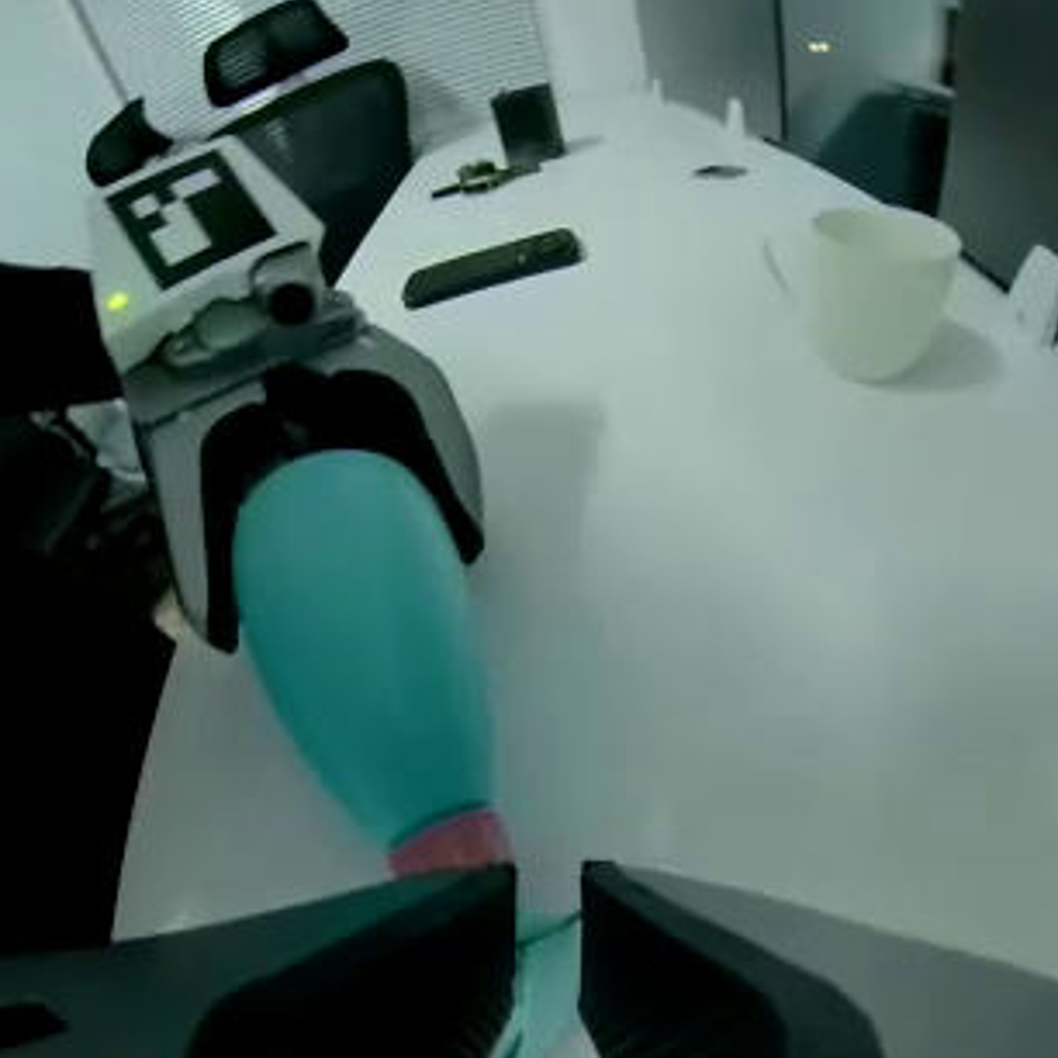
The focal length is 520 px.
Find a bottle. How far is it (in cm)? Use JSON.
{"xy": [361, 637], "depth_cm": 15.5}
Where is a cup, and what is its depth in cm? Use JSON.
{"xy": [869, 288], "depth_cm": 21.3}
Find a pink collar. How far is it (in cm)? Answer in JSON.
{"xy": [454, 841], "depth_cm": 15.0}
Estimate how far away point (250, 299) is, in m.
0.172
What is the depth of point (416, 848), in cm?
14.8
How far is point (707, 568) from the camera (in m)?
0.222
